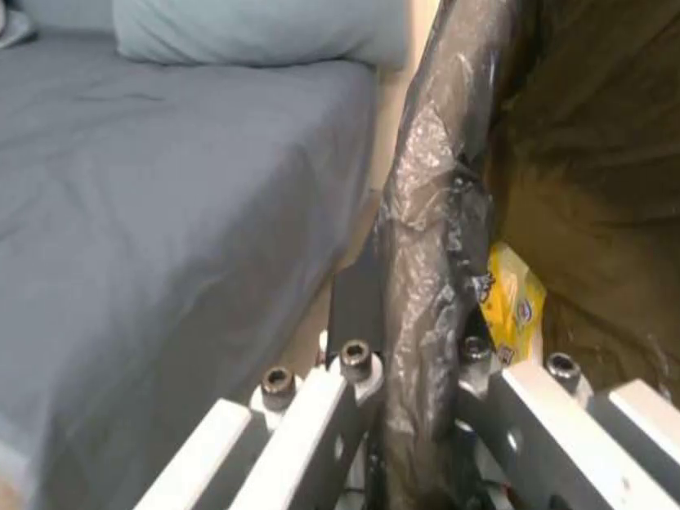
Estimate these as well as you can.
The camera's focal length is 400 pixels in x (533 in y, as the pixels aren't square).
(1) How far is it from the point at (200, 41) over to the point at (202, 311)?
A: 243 centimeters
B: 524 centimeters
C: 52 centimeters
D: 112 centimeters
Solution: C
(2) How far is it from the point at (28, 59) over to the point at (216, 155)?
A: 38 centimeters
B: 67 centimeters
Solution: B
(3) How far is it from the point at (65, 194) over to the point at (163, 240)?
A: 17 centimeters
B: 53 centimeters
C: 30 centimeters
D: 9 centimeters
Solution: A
(4) From where this photo was taken, how far away is the point at (28, 59)?
A: 179 centimeters
B: 91 centimeters
Solution: B
